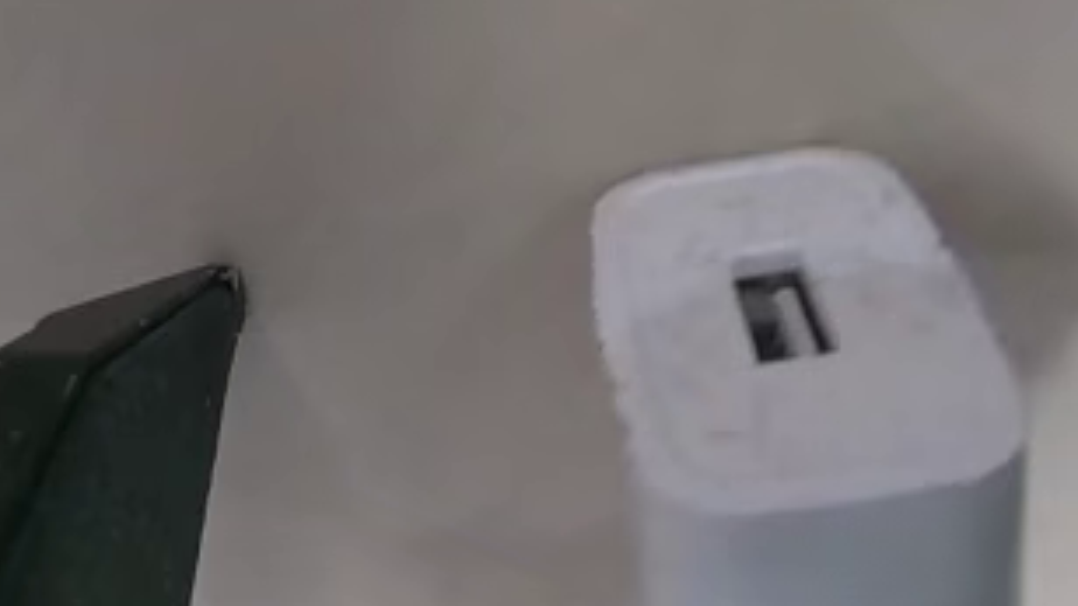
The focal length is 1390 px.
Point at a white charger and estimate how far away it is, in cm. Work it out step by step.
Position in the image: (806, 362)
Endpoints: (650, 603), (1017, 547)
Apparent size = sqrt((1017 - 650)**2 + (603 - 547)**2) = 371 px
True size ~ 2.1 cm
Distance from the camera = focal length * true size / apparent size = 1390 * 2.1 / 371 = 7.9 cm
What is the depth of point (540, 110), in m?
0.096
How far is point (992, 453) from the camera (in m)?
0.075
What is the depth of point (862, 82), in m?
0.097
